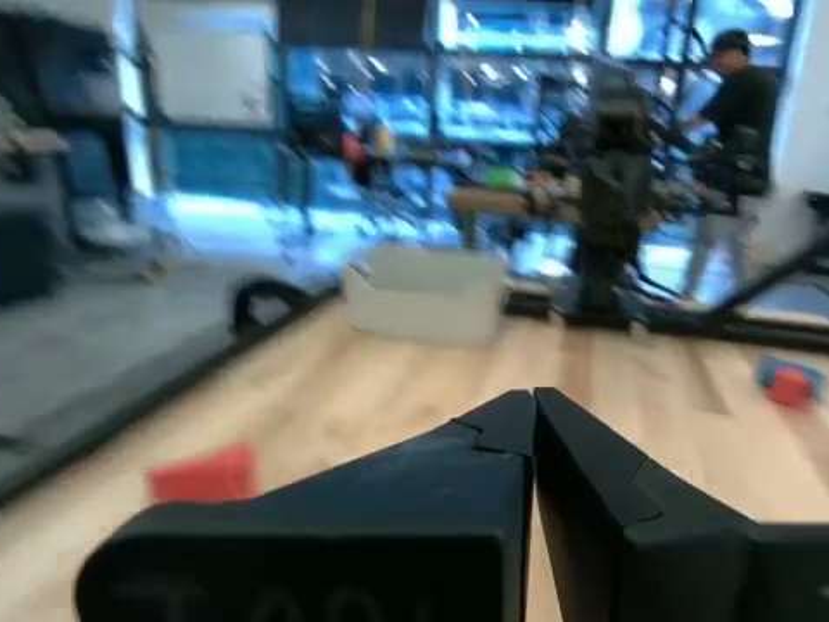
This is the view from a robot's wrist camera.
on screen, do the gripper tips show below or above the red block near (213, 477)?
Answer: above
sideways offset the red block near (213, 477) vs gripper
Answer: 179 mm to the left
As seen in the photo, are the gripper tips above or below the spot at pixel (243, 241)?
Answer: below
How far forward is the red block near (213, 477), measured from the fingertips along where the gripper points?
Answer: 202 mm
